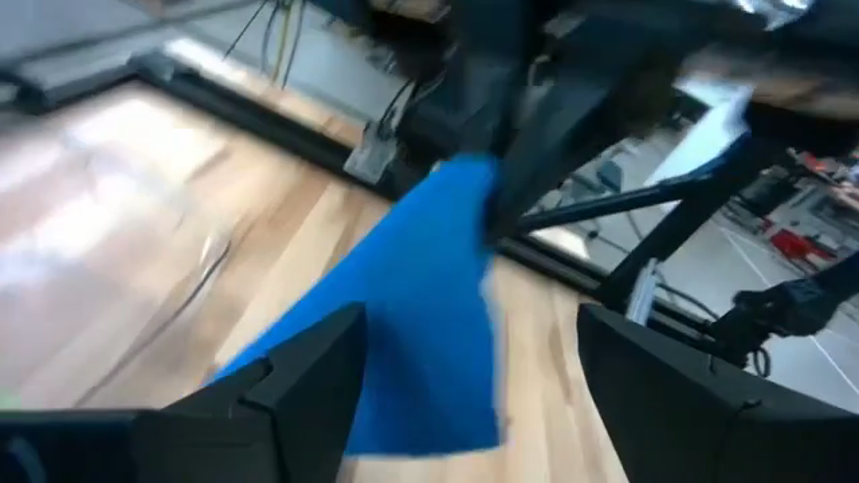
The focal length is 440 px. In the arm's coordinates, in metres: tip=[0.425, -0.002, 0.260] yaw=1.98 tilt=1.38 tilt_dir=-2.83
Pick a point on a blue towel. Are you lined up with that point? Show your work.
Blue towel: pixel (412, 270)
Spot straight below the gripper: (473, 321)
Gap right in the picture ≈ -0.017 m
Gap up in the picture ≈ 0.013 m
Picture right, in the arm's axes = (cos(yaw), sin(yaw)) = (cos(1.98), sin(1.98)) = (-0.398, 0.917)
Picture up, in the arm's axes = (-sin(yaw), cos(yaw)) = (-0.917, -0.398)
Move = gap right × picture right + gap up × picture up = -0.017 × (-0.398, 0.917) + 0.013 × (-0.917, -0.398) = (-0.005, -0.021) m
New position = tip + move = (0.425, -0.002) + (-0.005, -0.021) = (0.420, -0.023) m
Distance to move = √((-0.005)² + (-0.021)²) = 0.022 m
Lined up (within 0.02 m)? 0.022 ≥ 0.02, so no
